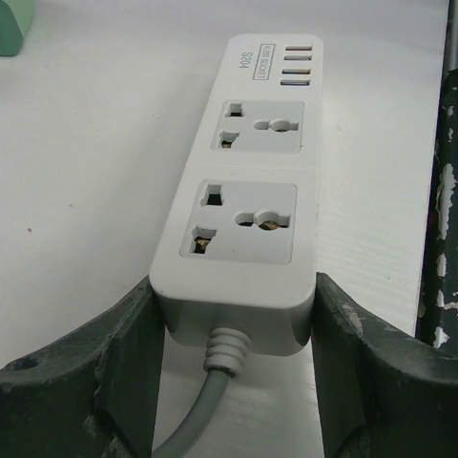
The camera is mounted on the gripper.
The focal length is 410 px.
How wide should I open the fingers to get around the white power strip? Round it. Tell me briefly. Maybe 5 cm.
